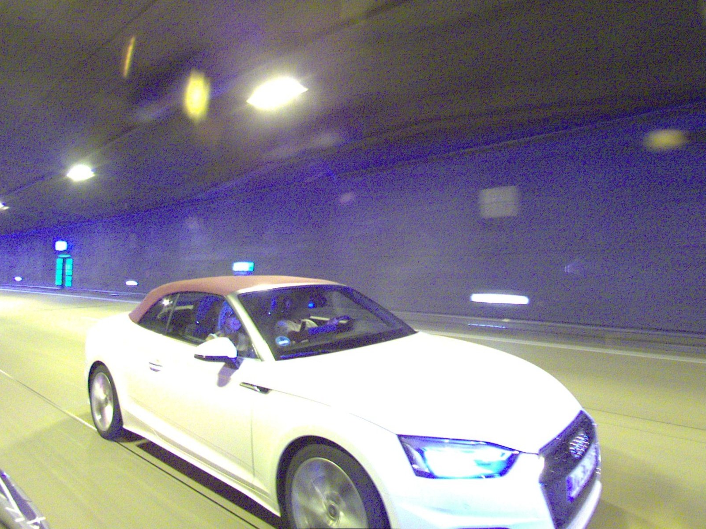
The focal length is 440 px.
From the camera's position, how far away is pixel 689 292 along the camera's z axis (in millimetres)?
8119

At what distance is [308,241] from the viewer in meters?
14.7

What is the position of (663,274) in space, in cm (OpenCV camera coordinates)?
(587, 19, 836)

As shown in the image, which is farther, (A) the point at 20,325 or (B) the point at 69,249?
(B) the point at 69,249

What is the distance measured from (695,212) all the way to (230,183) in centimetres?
1472

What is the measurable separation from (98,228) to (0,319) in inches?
564

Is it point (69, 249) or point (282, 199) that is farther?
point (69, 249)

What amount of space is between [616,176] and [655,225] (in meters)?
1.18

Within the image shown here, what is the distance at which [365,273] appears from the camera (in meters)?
13.1

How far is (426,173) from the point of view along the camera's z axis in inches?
465

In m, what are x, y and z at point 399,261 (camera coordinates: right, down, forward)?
(1.32, -0.08, 12.29)

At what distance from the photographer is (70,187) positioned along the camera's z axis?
1846 cm

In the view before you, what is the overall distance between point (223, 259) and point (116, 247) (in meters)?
10.5

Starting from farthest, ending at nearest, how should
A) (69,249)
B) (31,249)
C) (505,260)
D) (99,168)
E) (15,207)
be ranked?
(31,249) > (69,249) > (15,207) > (99,168) > (505,260)

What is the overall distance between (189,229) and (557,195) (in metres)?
15.5

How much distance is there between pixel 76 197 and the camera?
20760 mm

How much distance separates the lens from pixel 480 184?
1081cm

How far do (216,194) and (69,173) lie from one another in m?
5.26

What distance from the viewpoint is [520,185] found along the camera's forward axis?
10195 mm

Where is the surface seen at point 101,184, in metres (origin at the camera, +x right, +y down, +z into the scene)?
(-10.24, -3.15, 17.82)

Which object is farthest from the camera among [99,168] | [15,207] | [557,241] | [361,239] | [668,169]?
[15,207]

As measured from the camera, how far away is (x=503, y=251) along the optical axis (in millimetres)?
10419
